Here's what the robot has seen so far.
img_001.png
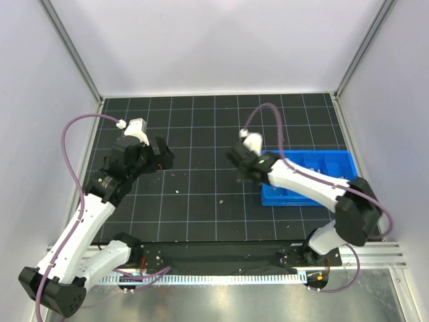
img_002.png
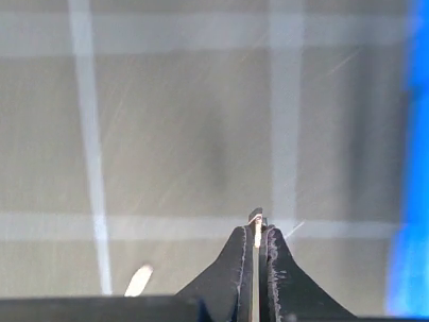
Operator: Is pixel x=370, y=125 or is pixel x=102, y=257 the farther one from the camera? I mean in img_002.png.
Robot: pixel x=102, y=257
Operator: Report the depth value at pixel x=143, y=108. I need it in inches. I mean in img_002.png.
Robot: 9.1 inches
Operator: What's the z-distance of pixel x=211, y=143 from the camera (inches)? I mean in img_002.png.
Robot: 9.0 inches
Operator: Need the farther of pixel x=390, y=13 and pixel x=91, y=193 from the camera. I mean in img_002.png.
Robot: pixel x=91, y=193
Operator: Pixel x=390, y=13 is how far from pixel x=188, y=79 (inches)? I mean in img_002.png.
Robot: 4.2 inches
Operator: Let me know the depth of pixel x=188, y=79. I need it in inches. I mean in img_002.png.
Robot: 8.9 inches
